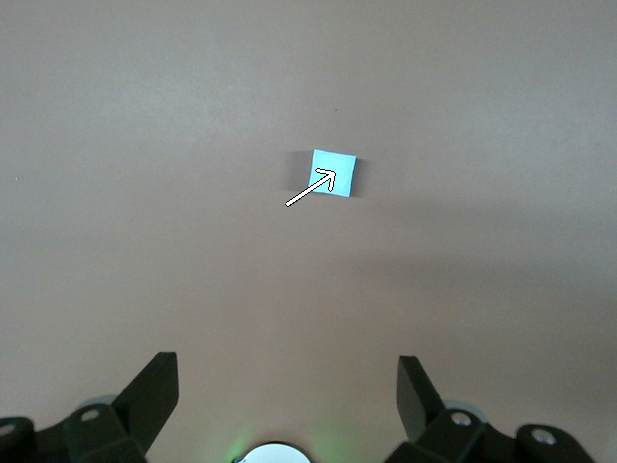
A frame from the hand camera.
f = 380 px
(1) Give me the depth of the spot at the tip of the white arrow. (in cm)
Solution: 54.0
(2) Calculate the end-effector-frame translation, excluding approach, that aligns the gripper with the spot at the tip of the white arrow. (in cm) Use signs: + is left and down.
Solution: (-4.1, -11.9)
